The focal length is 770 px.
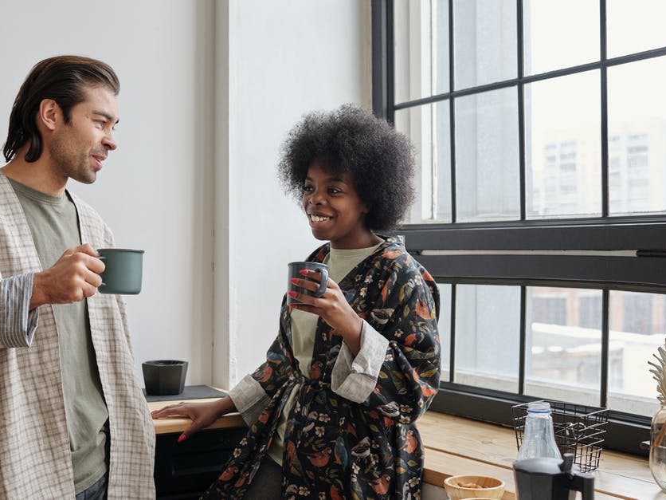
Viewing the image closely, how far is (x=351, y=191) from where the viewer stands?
1909 mm

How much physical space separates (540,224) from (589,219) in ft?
0.54

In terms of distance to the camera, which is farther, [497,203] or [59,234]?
[497,203]

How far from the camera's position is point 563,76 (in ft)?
7.51

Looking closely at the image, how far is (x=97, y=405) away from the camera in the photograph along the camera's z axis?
172 cm

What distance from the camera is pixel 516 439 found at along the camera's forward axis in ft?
6.45

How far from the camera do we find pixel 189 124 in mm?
2600

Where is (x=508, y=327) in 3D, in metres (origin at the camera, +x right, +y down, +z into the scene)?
(0.55, 0.24, 2.46)

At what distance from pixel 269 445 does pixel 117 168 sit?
1.04 metres

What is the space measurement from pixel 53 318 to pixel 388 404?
2.44 feet

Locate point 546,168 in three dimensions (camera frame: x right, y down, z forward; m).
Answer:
(0.63, -0.24, 2.33)

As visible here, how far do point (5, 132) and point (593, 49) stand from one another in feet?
5.64

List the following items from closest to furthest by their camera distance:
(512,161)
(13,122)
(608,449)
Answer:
(13,122) → (608,449) → (512,161)

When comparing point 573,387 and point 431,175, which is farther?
point 431,175

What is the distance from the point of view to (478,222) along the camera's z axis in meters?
2.51

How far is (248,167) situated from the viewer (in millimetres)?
2640

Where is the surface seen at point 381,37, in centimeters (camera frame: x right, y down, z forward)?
(18, -79, 289)

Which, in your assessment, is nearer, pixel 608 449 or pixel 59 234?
pixel 59 234

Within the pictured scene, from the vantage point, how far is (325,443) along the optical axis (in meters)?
1.77

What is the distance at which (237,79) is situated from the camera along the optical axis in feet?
8.60

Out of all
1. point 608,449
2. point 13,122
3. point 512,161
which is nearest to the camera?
point 13,122

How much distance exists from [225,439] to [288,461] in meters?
0.37

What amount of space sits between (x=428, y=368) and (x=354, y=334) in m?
0.20
